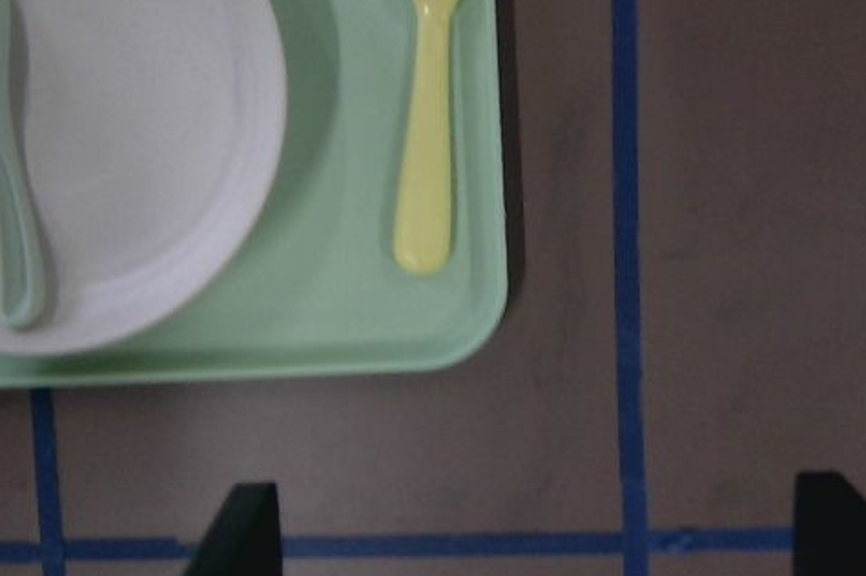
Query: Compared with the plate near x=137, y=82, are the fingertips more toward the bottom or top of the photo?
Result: The fingertips are closer to the bottom edge than the plate near x=137, y=82.
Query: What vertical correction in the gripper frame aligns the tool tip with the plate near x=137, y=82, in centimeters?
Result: Shift 8.3 cm up.
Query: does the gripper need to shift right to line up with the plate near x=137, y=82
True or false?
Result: false
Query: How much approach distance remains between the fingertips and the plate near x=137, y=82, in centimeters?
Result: 18.3 cm along the approach axis.
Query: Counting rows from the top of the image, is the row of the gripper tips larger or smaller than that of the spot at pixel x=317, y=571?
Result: The row number is smaller for the gripper tips.
